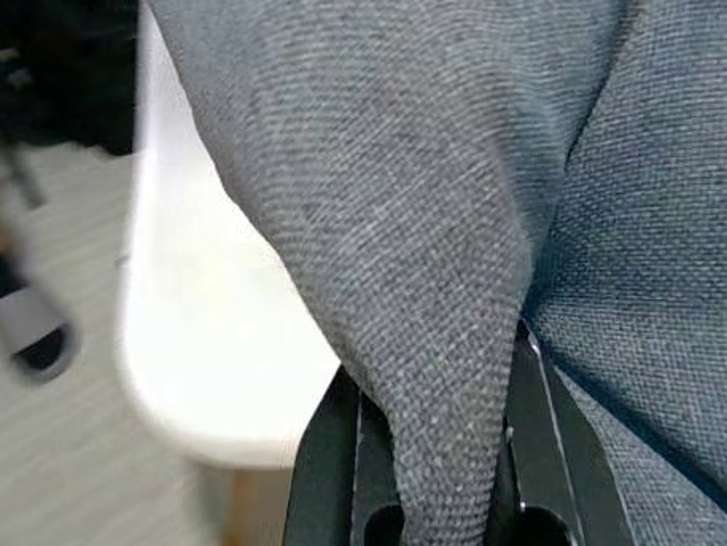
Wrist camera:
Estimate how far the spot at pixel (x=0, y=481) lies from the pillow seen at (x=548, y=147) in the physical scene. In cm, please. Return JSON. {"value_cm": 100.0}
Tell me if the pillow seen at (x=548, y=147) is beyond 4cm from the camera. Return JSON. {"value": true}
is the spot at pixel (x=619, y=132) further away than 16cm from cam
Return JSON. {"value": false}
